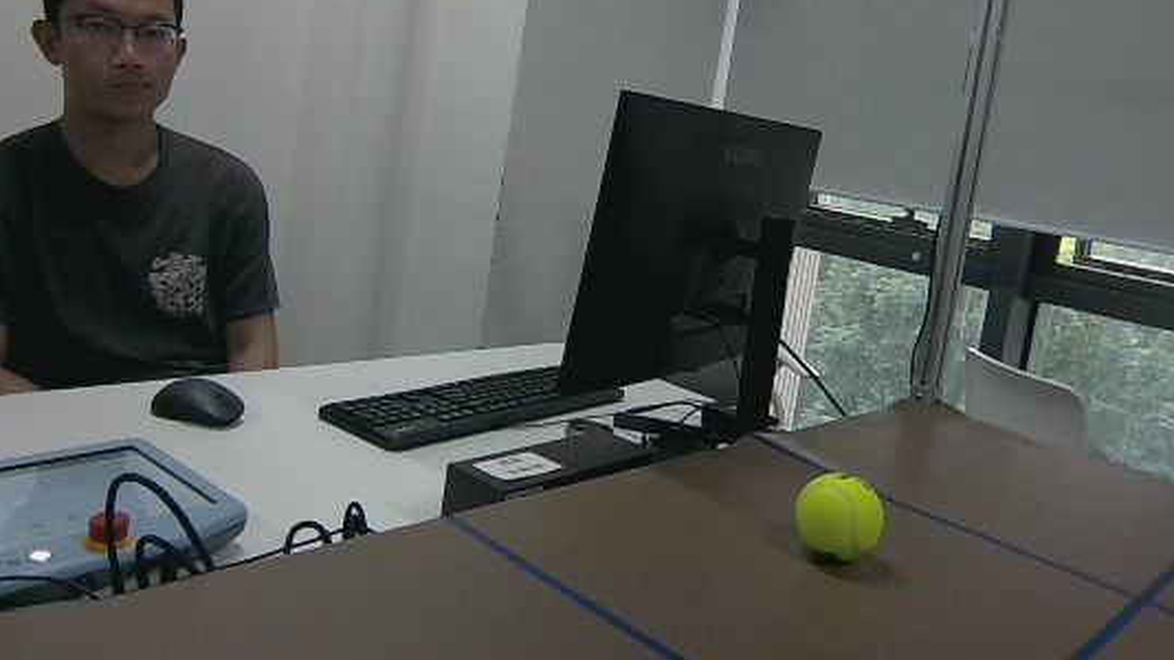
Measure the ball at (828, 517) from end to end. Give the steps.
True size ≈ 7.1 cm
Opposite edges: (796, 517), (884, 517)
Size in the image = 884 - 796 = 88 px
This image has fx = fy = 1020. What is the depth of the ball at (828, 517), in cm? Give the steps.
Depth = focal length × true size / size in the image = 1020 × 7.1 / 88 = 82.3 cm
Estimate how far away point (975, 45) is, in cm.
149.4
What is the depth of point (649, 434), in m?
1.277
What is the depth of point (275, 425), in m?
1.331
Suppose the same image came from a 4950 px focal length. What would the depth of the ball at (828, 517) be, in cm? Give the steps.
Depth = focal length × true size / size in the image = 4950 × 7.1 / 88 = 399.4 cm
